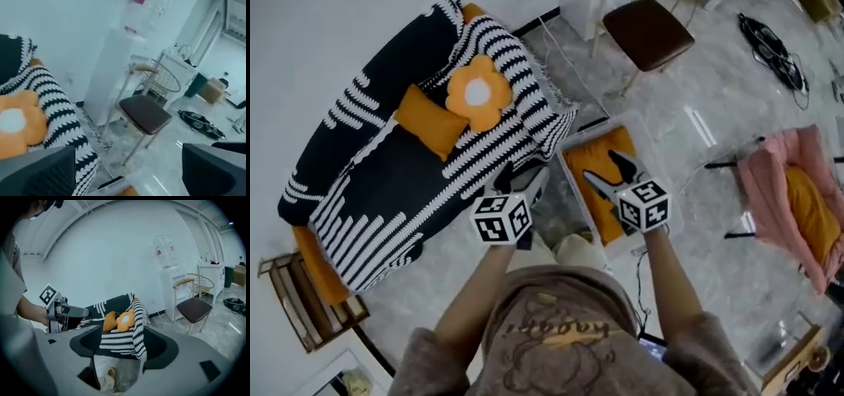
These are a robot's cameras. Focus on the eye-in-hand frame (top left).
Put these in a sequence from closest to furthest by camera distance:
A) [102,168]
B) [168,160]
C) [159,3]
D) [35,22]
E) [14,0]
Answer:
1. [14,0]
2. [35,22]
3. [159,3]
4. [102,168]
5. [168,160]

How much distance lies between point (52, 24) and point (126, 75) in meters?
0.620

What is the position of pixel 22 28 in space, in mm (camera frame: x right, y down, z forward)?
(-548, -352, 589)

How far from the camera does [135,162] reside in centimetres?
111.4

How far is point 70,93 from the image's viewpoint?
3.811ft

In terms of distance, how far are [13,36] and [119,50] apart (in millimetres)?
678

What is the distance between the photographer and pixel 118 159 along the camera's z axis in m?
1.085

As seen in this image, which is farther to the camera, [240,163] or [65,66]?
[65,66]

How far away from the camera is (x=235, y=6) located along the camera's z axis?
2730mm

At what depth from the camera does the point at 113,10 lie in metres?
0.896

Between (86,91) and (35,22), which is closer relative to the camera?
(35,22)

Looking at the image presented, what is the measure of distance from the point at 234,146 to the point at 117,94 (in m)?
0.974

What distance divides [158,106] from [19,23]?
1140 millimetres

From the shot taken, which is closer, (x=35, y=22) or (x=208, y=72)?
(x=35, y=22)

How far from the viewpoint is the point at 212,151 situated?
0.068m

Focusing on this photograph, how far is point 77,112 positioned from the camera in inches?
20.92

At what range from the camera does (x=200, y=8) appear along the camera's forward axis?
2.303 m

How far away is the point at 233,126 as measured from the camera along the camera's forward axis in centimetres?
277.4

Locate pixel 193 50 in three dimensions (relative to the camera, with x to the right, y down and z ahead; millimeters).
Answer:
(1815, -1212, 3132)

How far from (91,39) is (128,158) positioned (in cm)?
93.4

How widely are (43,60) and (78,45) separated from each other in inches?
10.11

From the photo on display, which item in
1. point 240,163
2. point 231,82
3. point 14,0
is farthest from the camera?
point 231,82

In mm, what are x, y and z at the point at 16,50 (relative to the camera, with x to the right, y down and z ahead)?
(-549, -227, 584)
